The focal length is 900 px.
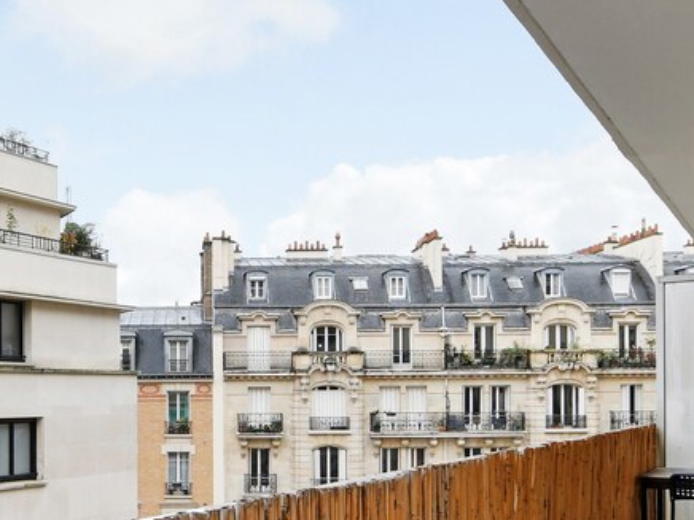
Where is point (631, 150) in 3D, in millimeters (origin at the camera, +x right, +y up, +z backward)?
(1413, 528, -5307)

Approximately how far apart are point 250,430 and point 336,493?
25531mm

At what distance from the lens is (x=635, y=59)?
3.97 meters

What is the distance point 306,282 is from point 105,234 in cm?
874

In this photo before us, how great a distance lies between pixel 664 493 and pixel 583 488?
2.04 meters

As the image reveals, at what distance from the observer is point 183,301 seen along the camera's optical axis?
30.3 metres

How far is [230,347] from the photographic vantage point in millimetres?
27537

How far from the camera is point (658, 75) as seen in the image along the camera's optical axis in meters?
4.20

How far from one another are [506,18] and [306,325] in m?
24.7

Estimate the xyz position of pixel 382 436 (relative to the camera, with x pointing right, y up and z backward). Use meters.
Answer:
(1.00, -5.40, -27.65)

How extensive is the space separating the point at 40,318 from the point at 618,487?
15863 millimetres

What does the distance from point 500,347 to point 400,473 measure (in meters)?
26.8

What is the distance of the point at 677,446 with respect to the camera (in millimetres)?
6565

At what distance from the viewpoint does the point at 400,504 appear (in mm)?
2360

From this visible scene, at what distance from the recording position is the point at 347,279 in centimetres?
2939

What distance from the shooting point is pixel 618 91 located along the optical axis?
14.2 ft

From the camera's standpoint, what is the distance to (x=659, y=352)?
22.4ft

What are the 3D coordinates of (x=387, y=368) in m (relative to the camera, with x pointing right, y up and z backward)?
(1.11, -3.38, -28.27)
